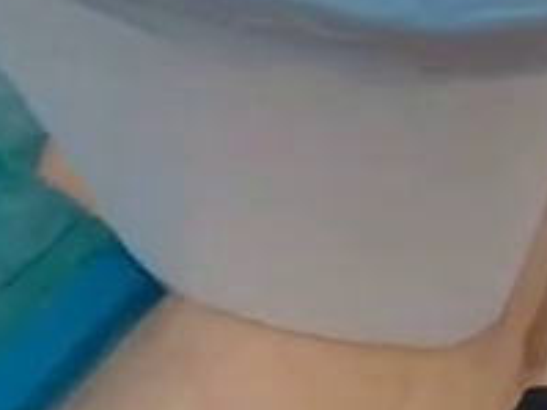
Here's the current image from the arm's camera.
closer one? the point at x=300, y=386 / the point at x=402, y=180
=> point at x=402, y=180
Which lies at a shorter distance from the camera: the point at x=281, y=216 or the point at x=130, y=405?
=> point at x=281, y=216
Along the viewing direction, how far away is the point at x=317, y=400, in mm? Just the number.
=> 311
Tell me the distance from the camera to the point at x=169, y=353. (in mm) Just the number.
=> 329
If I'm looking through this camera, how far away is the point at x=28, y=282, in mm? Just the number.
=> 326
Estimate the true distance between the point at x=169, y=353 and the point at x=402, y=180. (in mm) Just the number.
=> 138
